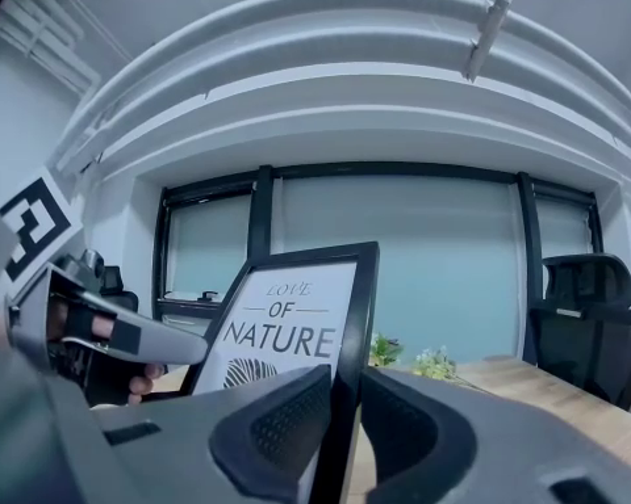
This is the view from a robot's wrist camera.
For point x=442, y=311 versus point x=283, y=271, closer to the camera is point x=283, y=271.
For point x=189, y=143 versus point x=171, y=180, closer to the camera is point x=189, y=143.
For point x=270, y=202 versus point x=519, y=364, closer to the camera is point x=519, y=364.
